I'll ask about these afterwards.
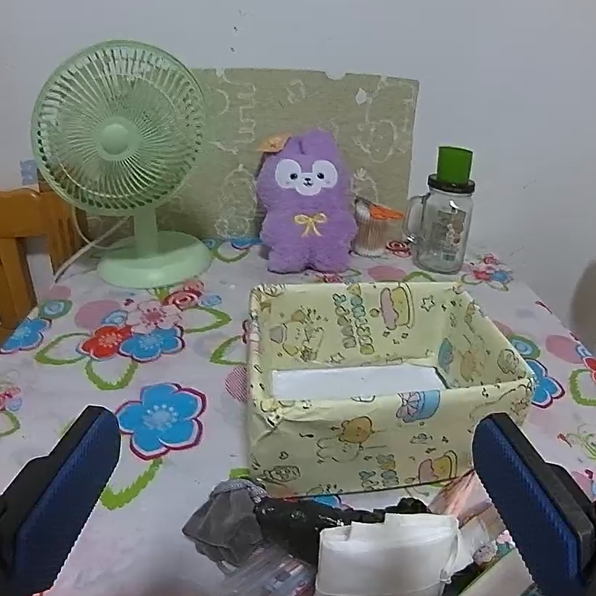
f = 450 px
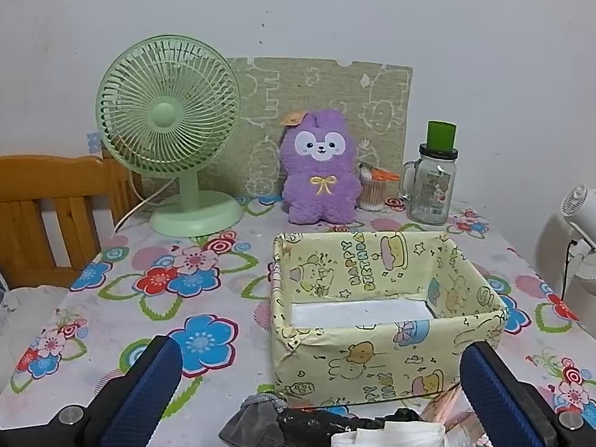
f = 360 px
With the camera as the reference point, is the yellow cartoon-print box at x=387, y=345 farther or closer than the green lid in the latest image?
closer

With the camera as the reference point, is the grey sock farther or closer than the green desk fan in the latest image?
closer

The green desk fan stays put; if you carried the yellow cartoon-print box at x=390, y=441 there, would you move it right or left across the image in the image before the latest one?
left

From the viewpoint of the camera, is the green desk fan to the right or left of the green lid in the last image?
left

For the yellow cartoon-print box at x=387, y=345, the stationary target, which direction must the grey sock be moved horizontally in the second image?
right

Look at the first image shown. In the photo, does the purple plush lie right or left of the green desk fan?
right

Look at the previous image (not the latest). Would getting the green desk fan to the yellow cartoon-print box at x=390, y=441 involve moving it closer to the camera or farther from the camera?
closer

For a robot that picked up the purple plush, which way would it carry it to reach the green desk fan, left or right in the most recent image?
left

